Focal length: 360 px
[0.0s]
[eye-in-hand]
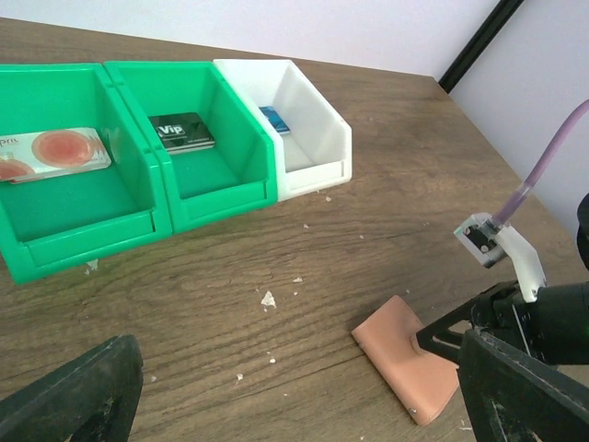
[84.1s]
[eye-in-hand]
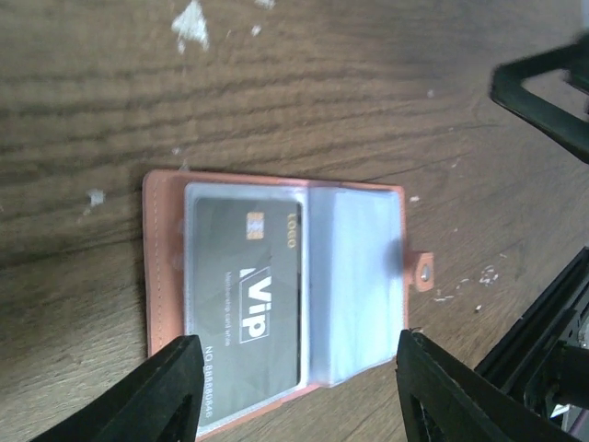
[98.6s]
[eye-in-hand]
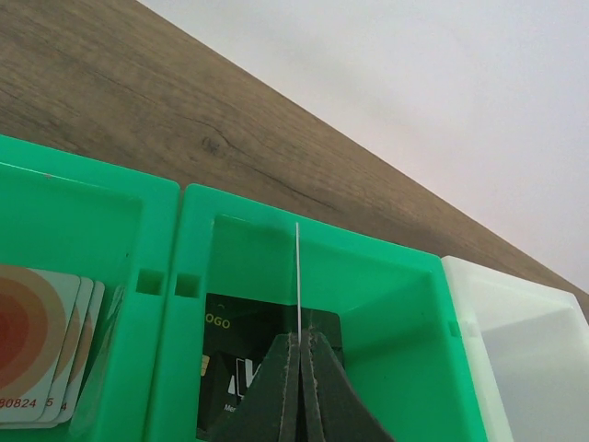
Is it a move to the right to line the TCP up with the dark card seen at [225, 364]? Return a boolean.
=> false
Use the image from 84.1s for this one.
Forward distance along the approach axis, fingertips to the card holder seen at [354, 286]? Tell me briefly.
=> 8.6 cm along the approach axis.
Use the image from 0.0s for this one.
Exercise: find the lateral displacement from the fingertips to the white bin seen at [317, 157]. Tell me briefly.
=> Probably 2.6 cm right.
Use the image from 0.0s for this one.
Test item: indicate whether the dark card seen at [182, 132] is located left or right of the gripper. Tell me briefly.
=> Left, no doubt.
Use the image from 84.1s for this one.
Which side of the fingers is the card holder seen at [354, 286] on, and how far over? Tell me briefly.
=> Best guess: 2.9 cm right.
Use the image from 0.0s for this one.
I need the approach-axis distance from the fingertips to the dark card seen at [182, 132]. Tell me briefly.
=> Approx. 36.2 cm.
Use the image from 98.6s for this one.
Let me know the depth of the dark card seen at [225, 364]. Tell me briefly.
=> The depth is 16.4 cm.
